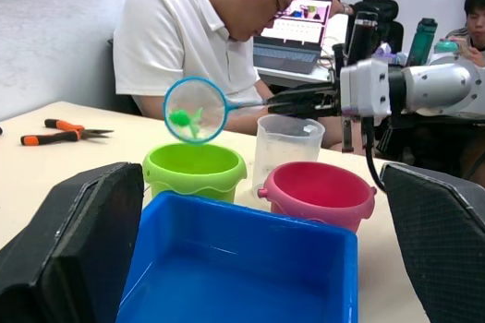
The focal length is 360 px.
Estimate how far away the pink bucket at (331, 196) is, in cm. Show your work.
Actual span ≈ 10.8 cm
Opposite edges: (266, 180), (373, 206)
Span in pixels = √((373 - 266)² + (206 - 180)²) = 110 px
Depth = focal length · actual span / span in pixels = 360 · 10.8 / 110 = 35.3 cm
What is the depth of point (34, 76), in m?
0.752
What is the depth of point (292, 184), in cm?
39.4
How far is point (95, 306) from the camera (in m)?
0.066
